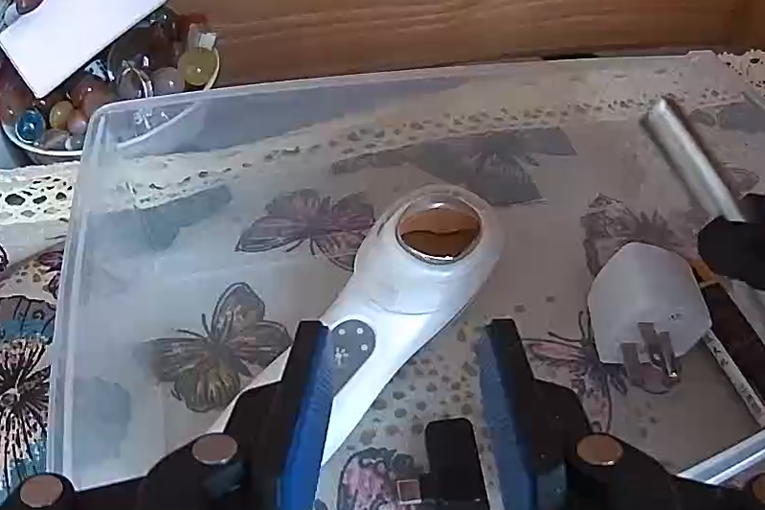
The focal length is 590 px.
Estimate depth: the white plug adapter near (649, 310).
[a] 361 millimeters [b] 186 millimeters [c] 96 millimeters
[b] 186 millimeters
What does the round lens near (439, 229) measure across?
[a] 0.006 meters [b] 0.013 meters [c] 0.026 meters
[c] 0.026 meters
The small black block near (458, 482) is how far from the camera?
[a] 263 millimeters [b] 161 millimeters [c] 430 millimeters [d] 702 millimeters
[b] 161 millimeters
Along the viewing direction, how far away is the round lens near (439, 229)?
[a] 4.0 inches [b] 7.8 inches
[b] 7.8 inches
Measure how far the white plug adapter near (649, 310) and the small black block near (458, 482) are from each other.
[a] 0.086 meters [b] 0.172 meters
[a] 0.086 meters
